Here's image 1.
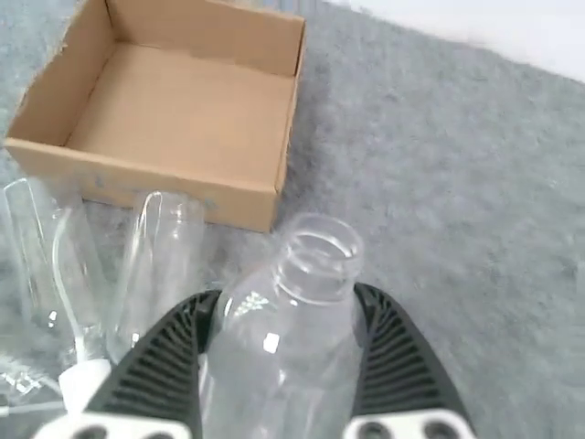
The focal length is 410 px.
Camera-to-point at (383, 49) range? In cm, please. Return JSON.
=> {"estimate_cm": 44.8}
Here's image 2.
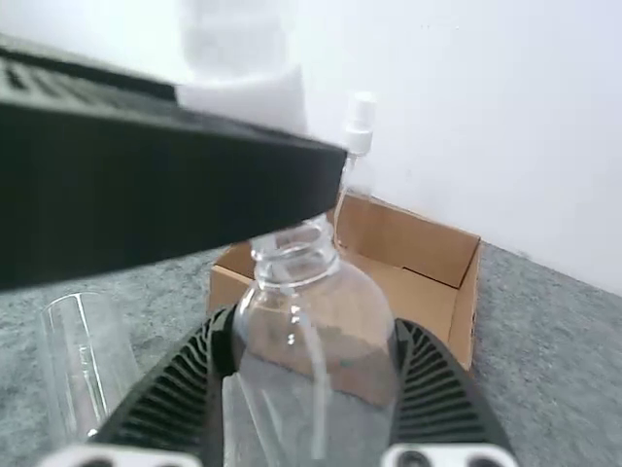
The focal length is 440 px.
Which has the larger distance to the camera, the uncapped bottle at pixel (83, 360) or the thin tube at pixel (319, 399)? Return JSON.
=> {"estimate": "uncapped bottle"}
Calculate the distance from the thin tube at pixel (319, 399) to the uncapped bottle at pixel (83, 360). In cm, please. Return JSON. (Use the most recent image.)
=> {"estimate_cm": 19.5}
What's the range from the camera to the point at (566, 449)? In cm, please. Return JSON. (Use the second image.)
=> {"estimate_cm": 24.8}
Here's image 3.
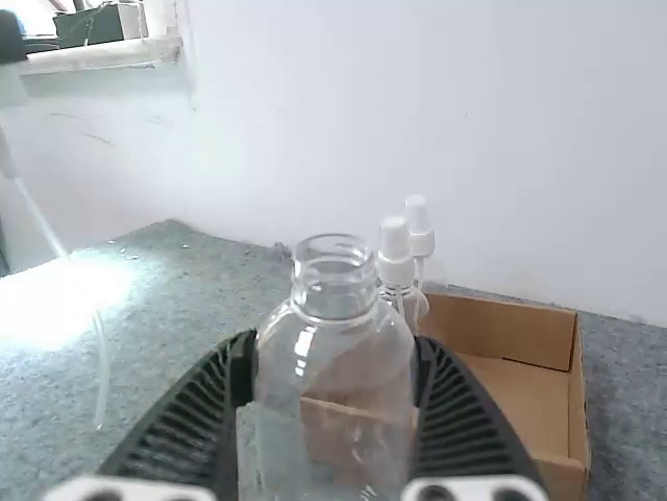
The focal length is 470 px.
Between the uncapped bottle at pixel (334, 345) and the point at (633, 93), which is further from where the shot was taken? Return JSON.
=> {"estimate": "point at (633, 93)"}
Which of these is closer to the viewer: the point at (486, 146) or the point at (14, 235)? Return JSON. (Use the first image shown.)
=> {"estimate": "point at (14, 235)"}
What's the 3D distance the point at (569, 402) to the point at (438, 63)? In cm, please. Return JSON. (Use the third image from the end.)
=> {"estimate_cm": 34.3}
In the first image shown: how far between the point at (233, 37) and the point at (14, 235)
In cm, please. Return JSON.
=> {"estimate_cm": 24.0}
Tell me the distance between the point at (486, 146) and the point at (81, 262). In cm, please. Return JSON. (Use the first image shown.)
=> {"estimate_cm": 35.7}
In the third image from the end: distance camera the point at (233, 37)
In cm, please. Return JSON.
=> {"estimate_cm": 37.2}
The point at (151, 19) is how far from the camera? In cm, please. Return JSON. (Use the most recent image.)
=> {"estimate_cm": 59.5}
